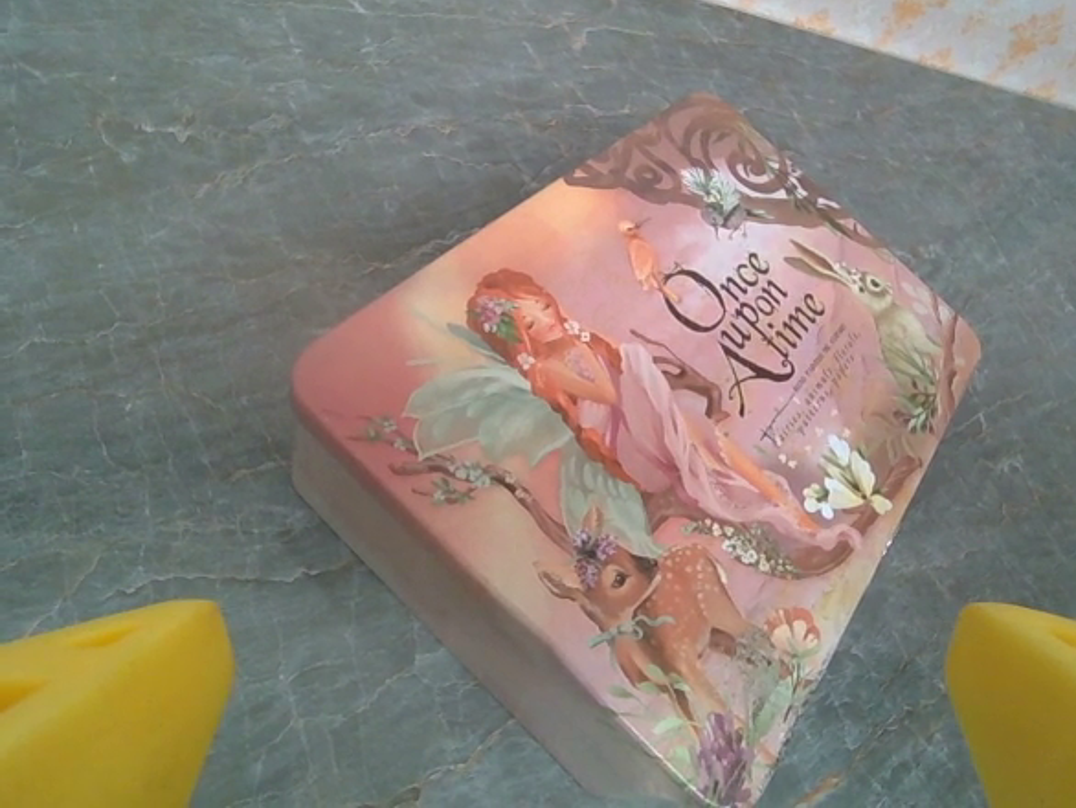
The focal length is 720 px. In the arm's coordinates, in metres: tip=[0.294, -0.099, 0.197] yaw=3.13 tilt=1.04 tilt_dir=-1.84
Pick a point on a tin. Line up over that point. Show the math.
Tin: at (643, 386)
Where the gripper would land: (375, 735)
Error right in the image ≈ 0.062 m
Error up in the image ≈ 0.103 m
Image right, in the arm's axes = (cos(yaw), sin(yaw)) = (cos(3.13), sin(3.13)) = (-1.000, 0.012)
Image up, in the arm's axes = (-sin(yaw), cos(yaw)) = (-0.012, -1.000)
Move = error right × image right + error up × image up = 0.062 × (-1.000, 0.012) + 0.103 × (-0.012, -1.000) = (-0.063, -0.102) m
Goal = tip + move = (0.294, -0.099) + (-0.063, -0.102) = (0.231, -0.201) m
Distance to move = √((-0.063)² + (-0.102)²) = 0.120 m
Lined up to begin with (within 0.02 m)? 0.120 ≥ 0.02, so no
